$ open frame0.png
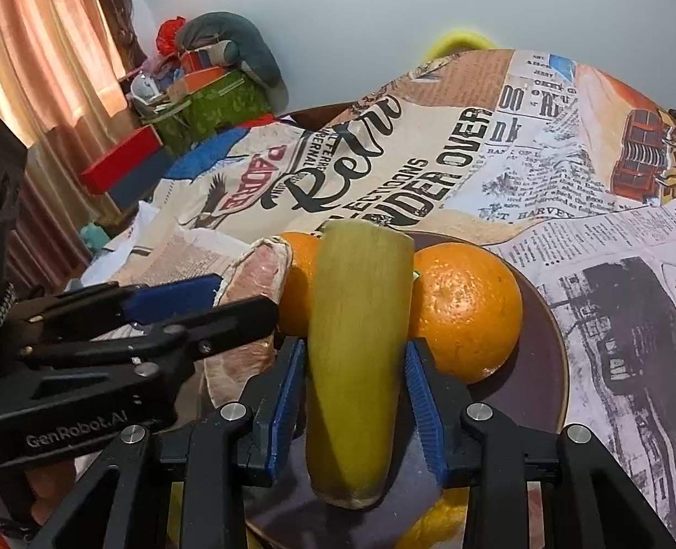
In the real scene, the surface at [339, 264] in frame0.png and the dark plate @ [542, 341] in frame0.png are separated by 4 inches, point to point.
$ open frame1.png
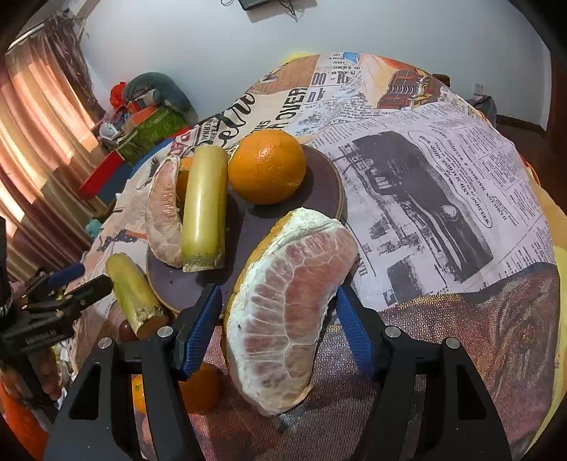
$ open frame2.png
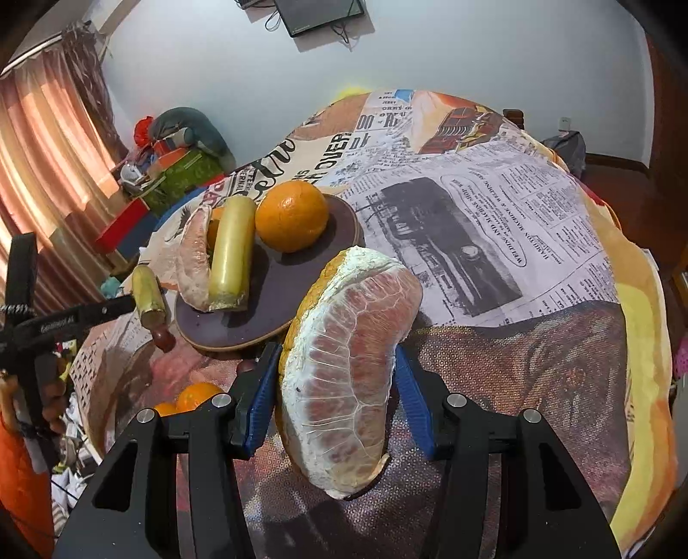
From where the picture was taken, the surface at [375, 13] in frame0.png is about 42 inches away.
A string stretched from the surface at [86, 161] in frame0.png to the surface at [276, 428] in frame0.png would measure 74 inches.
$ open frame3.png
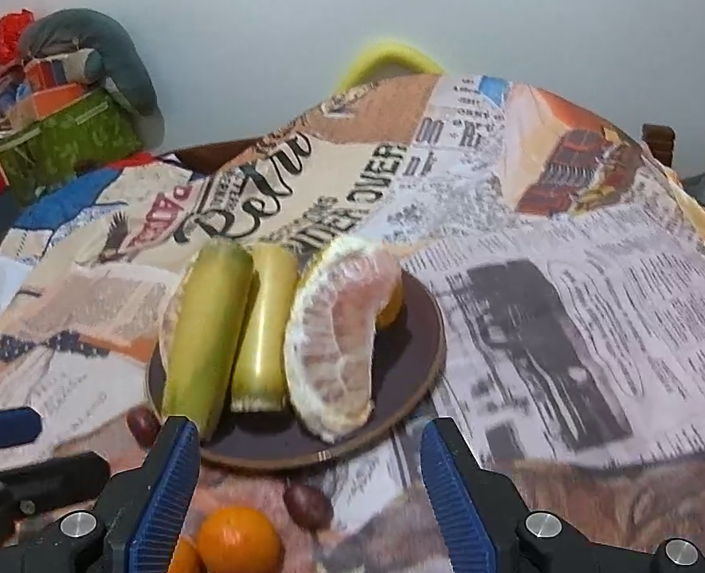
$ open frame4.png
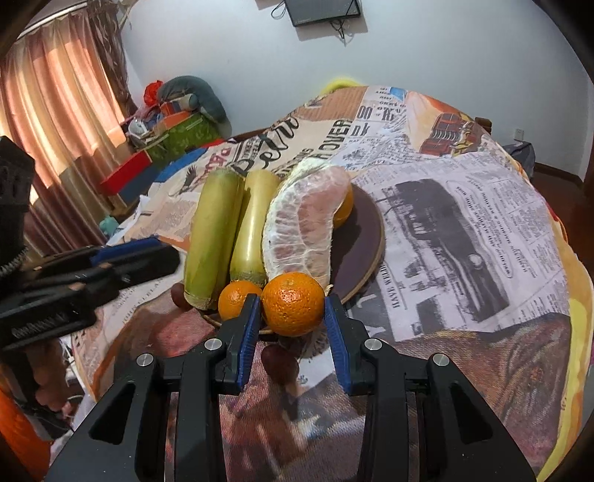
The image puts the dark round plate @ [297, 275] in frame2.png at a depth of 9 inches.
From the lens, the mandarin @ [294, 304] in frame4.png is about 4 inches away.
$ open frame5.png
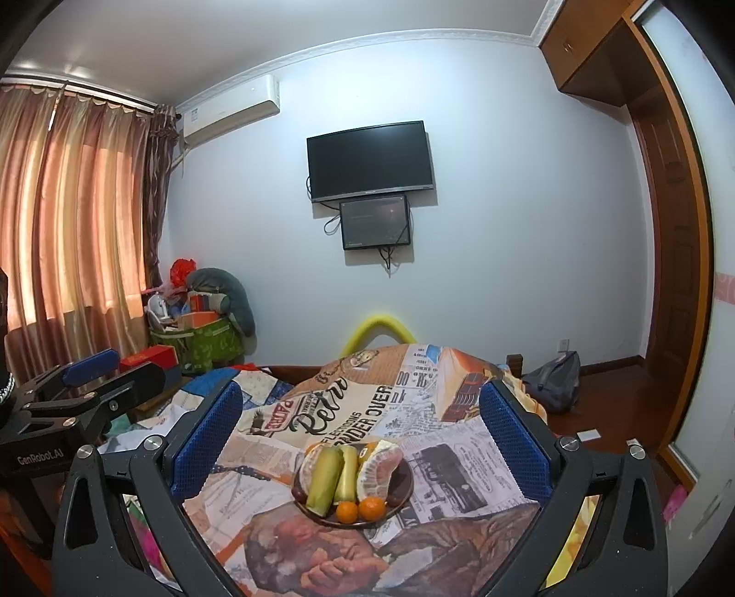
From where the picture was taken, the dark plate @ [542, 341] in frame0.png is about 6 inches away.
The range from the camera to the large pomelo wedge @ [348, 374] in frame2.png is 4 inches.
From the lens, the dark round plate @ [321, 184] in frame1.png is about 7 inches away.
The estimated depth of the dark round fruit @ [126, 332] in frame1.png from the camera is 6 inches.
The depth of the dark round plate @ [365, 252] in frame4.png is 7 inches.
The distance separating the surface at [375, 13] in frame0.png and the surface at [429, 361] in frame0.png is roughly 58 inches.
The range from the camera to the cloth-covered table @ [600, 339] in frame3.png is 12 inches.
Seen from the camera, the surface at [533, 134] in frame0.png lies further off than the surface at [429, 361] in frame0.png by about 9 inches.
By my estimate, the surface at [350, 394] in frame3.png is 10 inches from the camera.
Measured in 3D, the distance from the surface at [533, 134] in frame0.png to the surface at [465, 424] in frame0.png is 15 inches.
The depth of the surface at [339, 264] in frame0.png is 5 inches.
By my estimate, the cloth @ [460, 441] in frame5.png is 19 inches from the camera.
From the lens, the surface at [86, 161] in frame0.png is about 52 inches away.
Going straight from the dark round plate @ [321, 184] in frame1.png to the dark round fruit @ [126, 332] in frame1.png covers 8 inches.
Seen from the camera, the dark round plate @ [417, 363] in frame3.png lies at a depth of 11 inches.
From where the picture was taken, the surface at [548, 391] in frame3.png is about 10 inches away.
